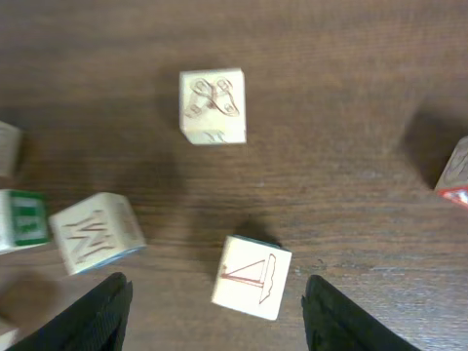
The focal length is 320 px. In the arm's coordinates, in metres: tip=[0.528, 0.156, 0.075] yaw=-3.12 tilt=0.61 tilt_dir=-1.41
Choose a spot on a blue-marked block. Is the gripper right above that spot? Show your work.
Blue-marked block: pixel (97, 232)
Spot straight below the gripper: (224, 271)
Offset right in the picture ≈ -0.061 m
Offset up in the picture ≈ 0.016 m
Picture right, in the arm's axes = (cos(yaw), sin(yaw)) = (cos(-3.12), sin(-3.12)) = (-1.000, -0.022)
Picture up, in the arm's axes = (-sin(yaw), cos(yaw)) = (0.022, -1.000)
Move = offset right × picture right + offset up × picture up = -0.061 × (-1.000, -0.022) + 0.016 × (0.022, -1.000) = (0.061, -0.015) m
New position = tip + move = (0.528, 0.156) + (0.061, -0.015) = (0.589, 0.141) m
Distance to move = √(0.061² + (-0.015)²) = 0.063 m
Lined up (within 0.02 m)? 0.063 ≥ 0.02, so no
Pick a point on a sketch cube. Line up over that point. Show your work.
Sketch cube: pixel (253, 276)
Spot straight below the gripper: (224, 271)
Offset right in the picture ≈ 0.012 m
Offset up in the picture ≈ -0.002 m
Picture right, in the arm's axes = (cos(yaw), sin(yaw)) = (cos(-3.12), sin(-3.12)) = (-1.000, -0.022)
Picture up, in the arm's axes = (-sin(yaw), cos(yaw)) = (0.022, -1.000)
Move = offset right × picture right + offset up × picture up = 0.012 × (-1.000, -0.022) + (-0.002) × (0.022, -1.000) = (-0.012, 0.002) m
New position = tip + move = (0.528, 0.156) + (-0.012, 0.002) = (0.516, 0.158) m
Distance to move = √((-0.012)² + 0.002²) = 0.012 m
Lined up before moving (within 0.02 m)? 0.012 < 0.02, so yes
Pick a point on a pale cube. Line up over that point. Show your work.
Pale cube: pixel (213, 105)
Spot straight below the gripper: (224, 271)
Offset right in the picture ≈ -0.005 m
Offset up in the picture ≈ 0.078 m
Picture right, in the arm's axes = (cos(yaw), sin(yaw)) = (cos(-3.12), sin(-3.12)) = (-1.000, -0.022)
Picture up, in the arm's axes = (-sin(yaw), cos(yaw)) = (0.022, -1.000)
Move = offset right × picture right + offset up × picture up = -0.005 × (-1.000, -0.022) + 0.078 × (0.022, -1.000) = (0.007, -0.078) m
New position = tip + move = (0.528, 0.156) + (0.007, -0.078) = (0.535, 0.078) m
Distance to move = √(0.007² + (-0.078)²) = 0.078 m
Lined up before moving (within 0.02 m)? 0.078 ≥ 0.02, so no
